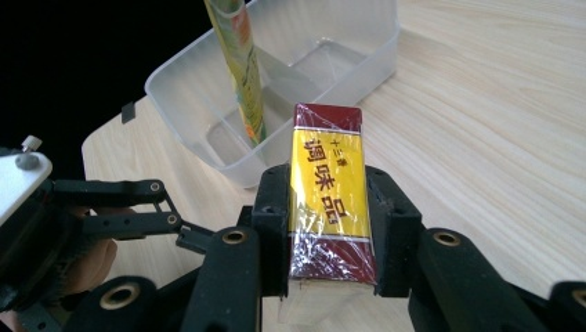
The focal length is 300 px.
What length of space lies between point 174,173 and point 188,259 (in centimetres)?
11.5

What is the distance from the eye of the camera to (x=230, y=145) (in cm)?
34.8

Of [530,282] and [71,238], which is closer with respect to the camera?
[71,238]

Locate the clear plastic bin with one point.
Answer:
[360, 62]

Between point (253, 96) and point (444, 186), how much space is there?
17.3cm

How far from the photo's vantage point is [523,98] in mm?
259

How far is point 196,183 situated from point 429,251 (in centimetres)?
30.0

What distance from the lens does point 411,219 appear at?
71 mm

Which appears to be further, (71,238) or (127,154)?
(127,154)

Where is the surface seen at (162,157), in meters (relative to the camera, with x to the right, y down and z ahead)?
(-0.164, -0.011, 0.378)

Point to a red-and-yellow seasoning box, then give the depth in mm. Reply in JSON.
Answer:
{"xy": [331, 201], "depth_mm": 82}

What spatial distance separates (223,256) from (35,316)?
0.143 m

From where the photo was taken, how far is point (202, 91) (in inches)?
13.76

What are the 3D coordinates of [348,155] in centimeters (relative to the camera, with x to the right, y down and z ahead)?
(1.7, -0.3, 9.0)

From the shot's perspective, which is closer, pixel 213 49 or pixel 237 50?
pixel 237 50

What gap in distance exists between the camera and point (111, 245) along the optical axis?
8.23 inches

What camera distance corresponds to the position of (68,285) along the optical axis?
172 millimetres

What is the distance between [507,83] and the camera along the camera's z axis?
0.272 metres

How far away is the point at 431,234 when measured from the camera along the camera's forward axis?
0.226ft
